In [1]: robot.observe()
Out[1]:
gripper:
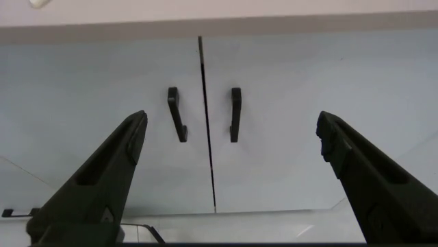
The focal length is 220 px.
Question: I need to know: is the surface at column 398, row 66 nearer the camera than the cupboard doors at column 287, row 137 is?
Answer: yep

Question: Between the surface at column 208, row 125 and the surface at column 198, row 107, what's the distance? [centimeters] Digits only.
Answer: 4.6

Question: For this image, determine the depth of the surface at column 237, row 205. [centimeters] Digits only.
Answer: 62.3

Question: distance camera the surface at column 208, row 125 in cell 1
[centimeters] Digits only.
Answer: 34.3

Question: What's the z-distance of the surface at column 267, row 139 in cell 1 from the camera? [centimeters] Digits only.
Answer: 37.0

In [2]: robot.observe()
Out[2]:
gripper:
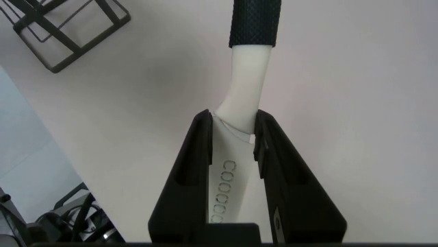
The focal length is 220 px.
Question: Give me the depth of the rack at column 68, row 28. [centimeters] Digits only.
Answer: 35.2

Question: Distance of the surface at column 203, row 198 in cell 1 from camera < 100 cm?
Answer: yep

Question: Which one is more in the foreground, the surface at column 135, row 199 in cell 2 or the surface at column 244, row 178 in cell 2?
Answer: surface at column 244, row 178 in cell 2

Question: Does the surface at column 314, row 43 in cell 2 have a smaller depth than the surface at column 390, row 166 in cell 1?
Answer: nope

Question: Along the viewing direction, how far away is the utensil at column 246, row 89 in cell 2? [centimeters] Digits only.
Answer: 11.1

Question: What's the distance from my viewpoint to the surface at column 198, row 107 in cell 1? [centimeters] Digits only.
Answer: 30.7

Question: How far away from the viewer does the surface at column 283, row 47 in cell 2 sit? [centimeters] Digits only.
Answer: 32.6

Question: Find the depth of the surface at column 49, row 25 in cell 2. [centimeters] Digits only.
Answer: 28.8

